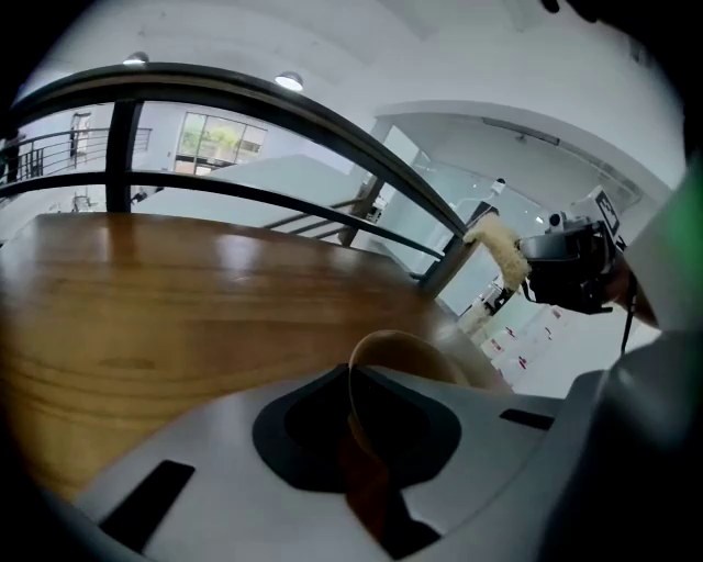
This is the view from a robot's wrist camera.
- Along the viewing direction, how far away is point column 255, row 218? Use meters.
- Its depth is about 1.629 m.
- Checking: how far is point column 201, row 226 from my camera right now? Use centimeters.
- About 23.2 cm.
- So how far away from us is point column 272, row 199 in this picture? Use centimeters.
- Looks like 36.1 cm.
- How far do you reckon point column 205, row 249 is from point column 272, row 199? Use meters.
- 0.223 m or so.
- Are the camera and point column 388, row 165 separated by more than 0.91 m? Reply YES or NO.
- NO
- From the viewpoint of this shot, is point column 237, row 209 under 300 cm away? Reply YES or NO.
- YES
